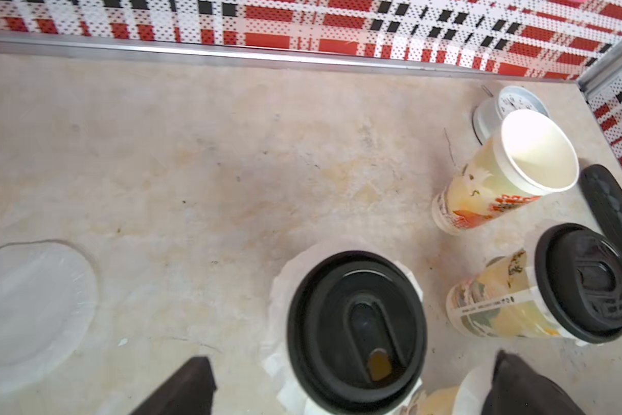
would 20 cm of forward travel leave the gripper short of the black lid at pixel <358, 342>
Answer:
no
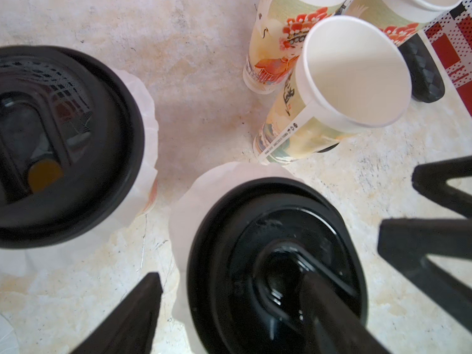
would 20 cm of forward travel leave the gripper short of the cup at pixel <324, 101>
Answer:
no
